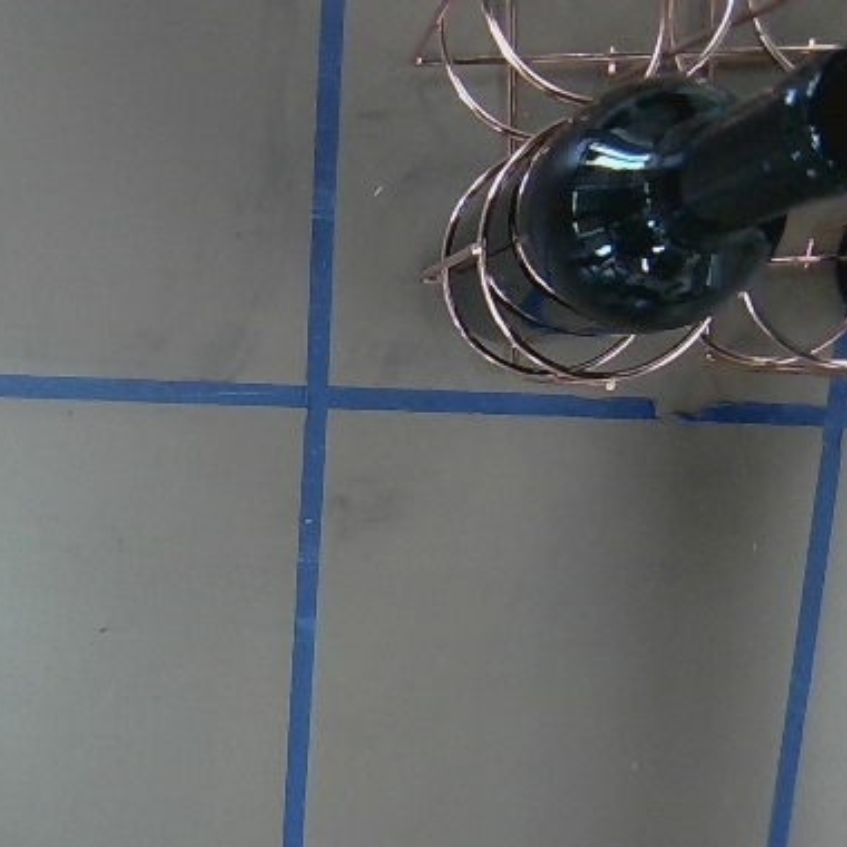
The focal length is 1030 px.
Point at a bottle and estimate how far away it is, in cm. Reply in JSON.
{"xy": [645, 217], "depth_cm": 27.5}
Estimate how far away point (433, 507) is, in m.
0.470
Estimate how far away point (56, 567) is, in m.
0.467
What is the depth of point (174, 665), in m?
0.478
